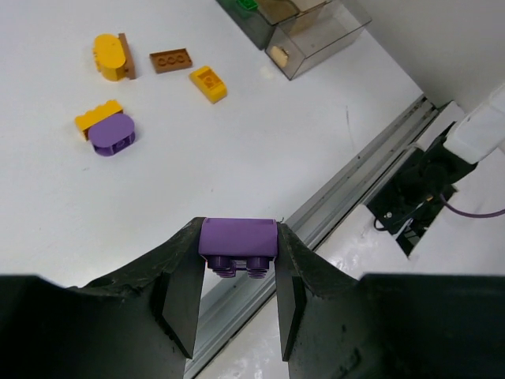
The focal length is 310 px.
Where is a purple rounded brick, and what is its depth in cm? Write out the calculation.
Pixel: (111, 134)
Endpoints: (92, 145), (134, 124)
Size in pixels = sqrt((134 - 92)**2 + (145 - 124)**2) = 47 px
Actual size ~ 6.2 cm
Distance = focal length * actual size / size in pixels = 310 * 6.2 / 47 = 40.9 cm
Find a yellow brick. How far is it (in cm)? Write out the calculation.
Pixel: (203, 78)
Endpoints: (197, 70), (222, 98)
Size in pixels = sqrt((222 - 197)**2 + (98 - 70)**2) = 38 px
Actual size ~ 6.0 cm
Distance = focal length * actual size / size in pixels = 310 * 6.0 / 38 = 48.9 cm
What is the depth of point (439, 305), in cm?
3.1
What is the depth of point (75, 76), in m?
0.462
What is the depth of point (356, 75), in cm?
65.1
